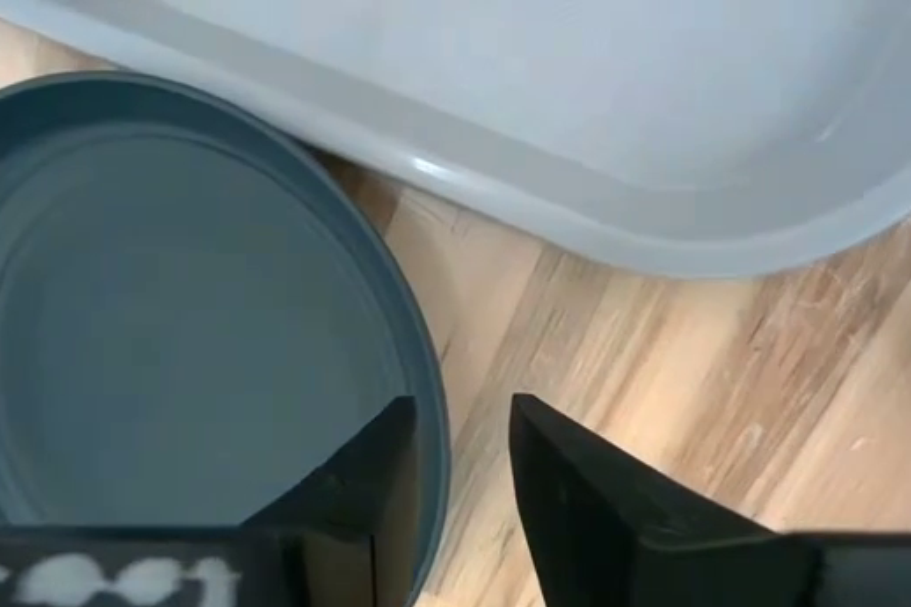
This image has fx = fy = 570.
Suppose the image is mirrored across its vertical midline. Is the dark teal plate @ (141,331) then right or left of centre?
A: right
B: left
A

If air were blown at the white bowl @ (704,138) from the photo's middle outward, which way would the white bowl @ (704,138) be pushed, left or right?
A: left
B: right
B

